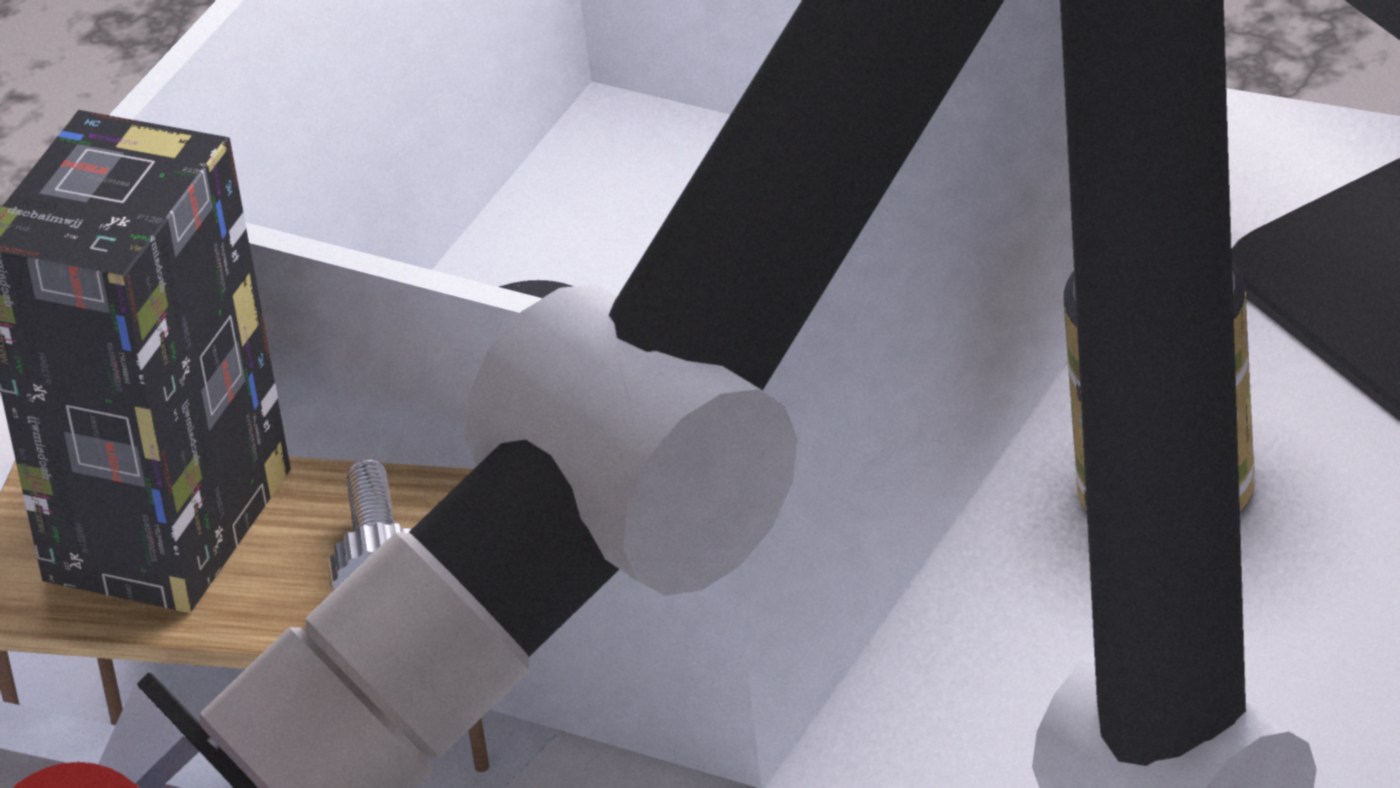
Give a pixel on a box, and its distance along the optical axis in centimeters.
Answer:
(136,360), 214.8 centimeters

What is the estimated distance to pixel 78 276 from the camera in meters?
2.13

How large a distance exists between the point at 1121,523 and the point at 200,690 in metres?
0.51

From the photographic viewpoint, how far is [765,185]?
181.6cm

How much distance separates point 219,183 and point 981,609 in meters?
0.41

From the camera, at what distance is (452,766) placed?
7.769 feet

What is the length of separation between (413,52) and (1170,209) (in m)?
0.65

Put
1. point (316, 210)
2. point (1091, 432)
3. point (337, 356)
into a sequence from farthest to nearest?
point (316, 210), point (337, 356), point (1091, 432)

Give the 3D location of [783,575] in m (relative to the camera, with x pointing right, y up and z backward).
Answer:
(0.033, -0.071, -2.310)

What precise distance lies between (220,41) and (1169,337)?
0.55 m

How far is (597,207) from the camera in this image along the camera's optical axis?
2.64m

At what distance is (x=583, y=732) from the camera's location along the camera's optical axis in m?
2.37

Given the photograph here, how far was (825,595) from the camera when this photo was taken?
2352mm

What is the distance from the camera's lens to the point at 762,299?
71.45 inches

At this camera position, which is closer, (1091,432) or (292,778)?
(292,778)

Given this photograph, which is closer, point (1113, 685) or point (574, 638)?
point (1113, 685)

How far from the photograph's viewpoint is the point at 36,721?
188.0 cm

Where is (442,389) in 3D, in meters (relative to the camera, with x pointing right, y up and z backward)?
(-0.100, 0.002, -2.284)
